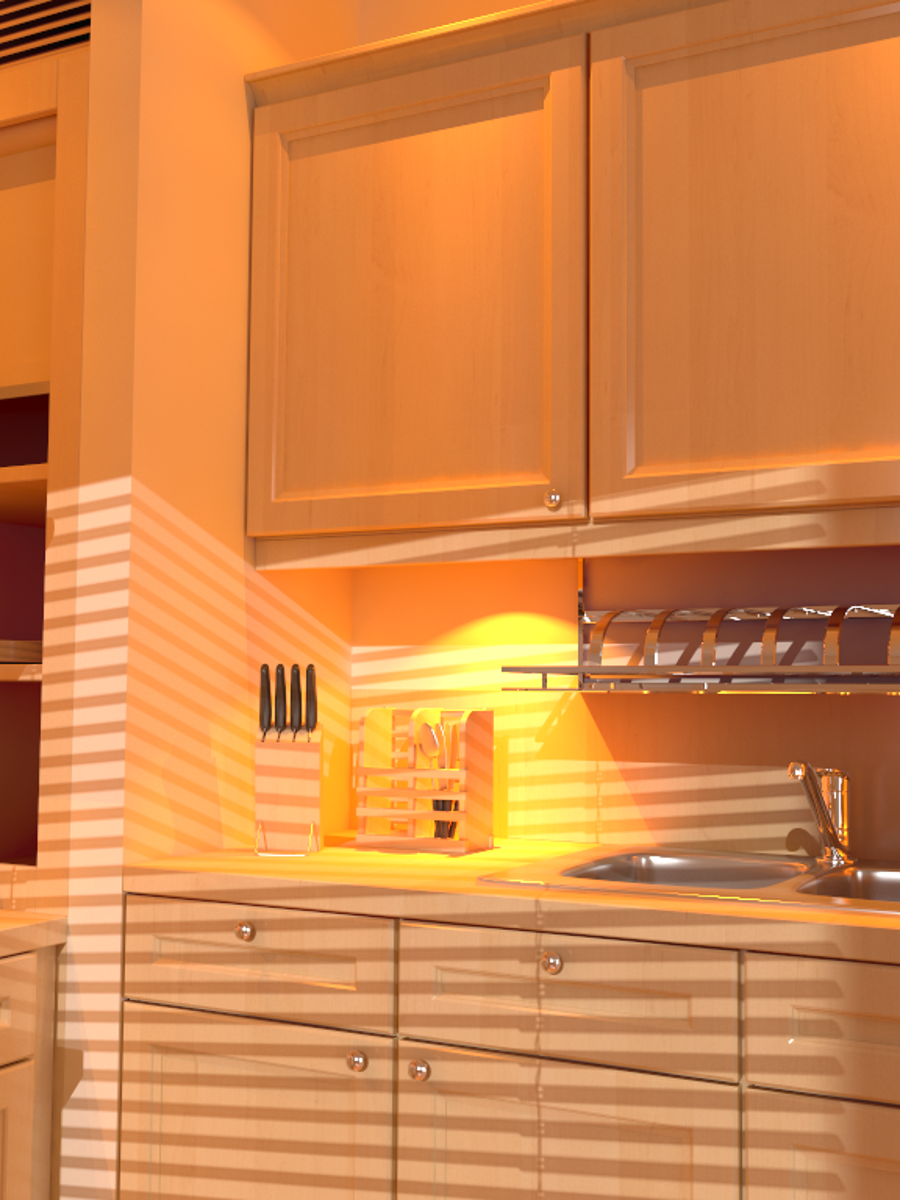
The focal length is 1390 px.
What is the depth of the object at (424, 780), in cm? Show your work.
Opposite edges: (424, 707), (424, 851)
Actual size ≈ 23.2 cm
Apparent size = 851 - 707 = 144 px
Distance from the camera = focal length * actual size / apparent size = 1390 * 23.2 / 144 = 223.9 cm
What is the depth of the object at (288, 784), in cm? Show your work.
Opposite edges: (288, 729), (289, 854)
Actual size ≈ 19.6 cm
Apparent size = sqrt((289 - 288)^2 + (854 - 729)^2) = 125 px
Distance from the camera = focal length * actual size / apparent size = 1390 * 19.6 / 125 = 218.0 cm
